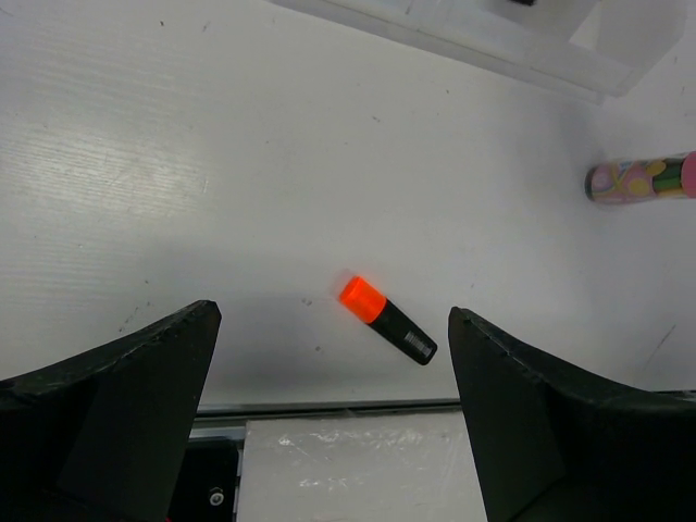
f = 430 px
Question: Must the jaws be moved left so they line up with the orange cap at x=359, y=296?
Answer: No

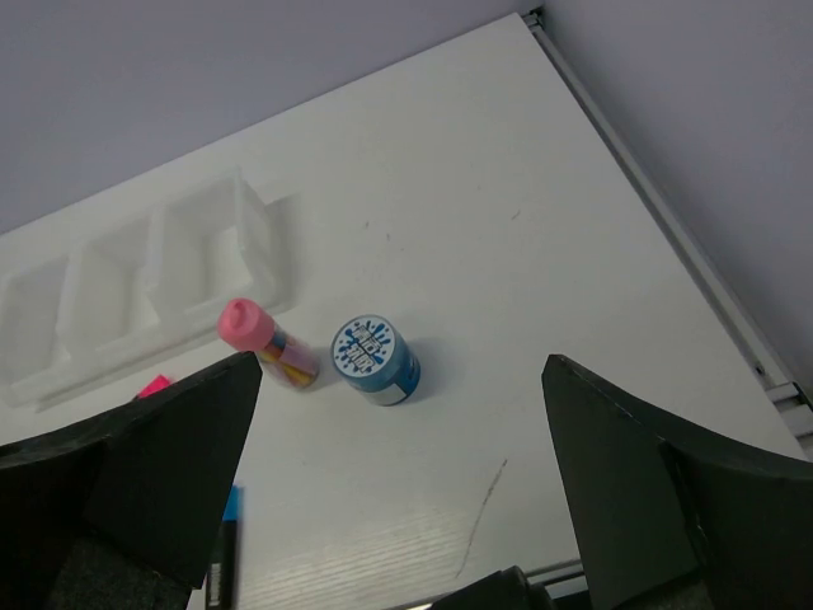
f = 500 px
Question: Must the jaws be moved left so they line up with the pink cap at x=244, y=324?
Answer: Yes

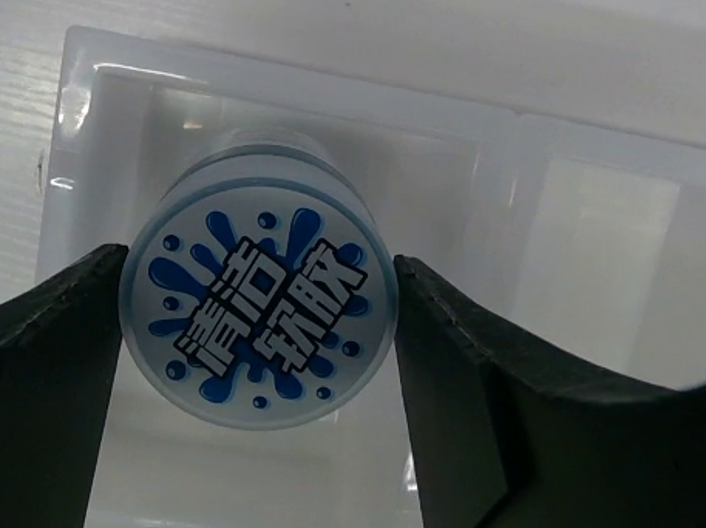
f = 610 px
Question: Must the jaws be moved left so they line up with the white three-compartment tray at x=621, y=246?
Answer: No

